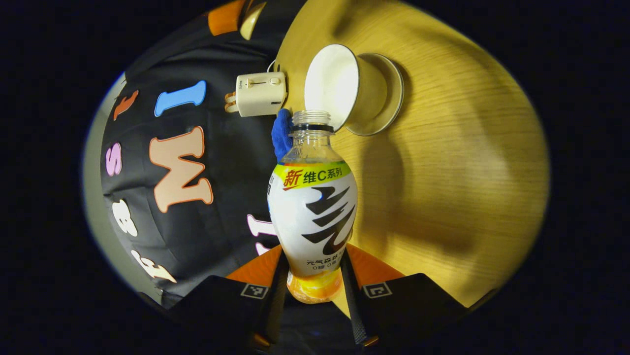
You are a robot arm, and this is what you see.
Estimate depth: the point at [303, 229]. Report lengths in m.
about 0.083 metres
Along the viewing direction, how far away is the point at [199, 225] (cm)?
about 59.6 centimetres
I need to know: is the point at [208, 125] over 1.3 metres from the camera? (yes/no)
no
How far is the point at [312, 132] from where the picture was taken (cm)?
about 8.7 centimetres
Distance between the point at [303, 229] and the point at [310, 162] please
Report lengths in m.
about 0.041 metres
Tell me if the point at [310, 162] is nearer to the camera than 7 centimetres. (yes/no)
no
